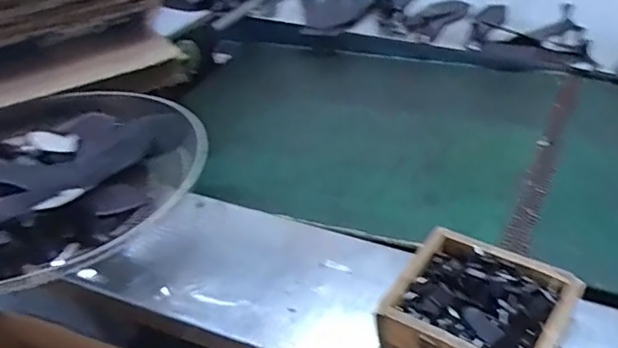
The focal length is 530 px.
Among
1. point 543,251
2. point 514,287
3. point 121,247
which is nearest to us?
point 514,287

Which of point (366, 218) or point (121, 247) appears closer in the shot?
point (121, 247)

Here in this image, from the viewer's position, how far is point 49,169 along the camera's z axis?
91.3cm

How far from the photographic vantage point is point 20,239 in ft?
2.575

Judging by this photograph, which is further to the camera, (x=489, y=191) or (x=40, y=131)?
(x=40, y=131)

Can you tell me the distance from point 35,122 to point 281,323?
58.3cm

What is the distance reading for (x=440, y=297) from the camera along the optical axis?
22.21 inches

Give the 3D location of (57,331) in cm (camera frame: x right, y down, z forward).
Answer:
(-37.7, 24.9, 91.2)

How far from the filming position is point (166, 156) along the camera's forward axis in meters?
0.899

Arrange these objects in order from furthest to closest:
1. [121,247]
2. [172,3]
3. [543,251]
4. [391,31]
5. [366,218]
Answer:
[172,3]
[391,31]
[366,218]
[121,247]
[543,251]

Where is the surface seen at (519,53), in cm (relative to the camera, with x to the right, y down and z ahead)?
(44.2, -25.1, 107.1)

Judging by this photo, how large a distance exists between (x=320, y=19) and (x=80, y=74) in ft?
1.824

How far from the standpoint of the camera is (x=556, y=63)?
1.031 metres

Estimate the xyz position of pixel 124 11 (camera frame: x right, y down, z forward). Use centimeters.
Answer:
(-33.5, -30.5, 115.1)

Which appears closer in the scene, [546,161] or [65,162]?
[546,161]

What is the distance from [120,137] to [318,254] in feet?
1.366

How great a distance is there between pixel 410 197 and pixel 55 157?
551 millimetres

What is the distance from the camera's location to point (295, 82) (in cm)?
123.3

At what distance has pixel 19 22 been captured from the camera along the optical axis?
1079 mm

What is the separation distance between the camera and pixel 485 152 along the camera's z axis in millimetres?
857

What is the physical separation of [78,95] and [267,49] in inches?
17.80

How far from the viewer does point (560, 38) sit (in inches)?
44.30

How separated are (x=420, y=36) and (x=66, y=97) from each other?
0.682 metres
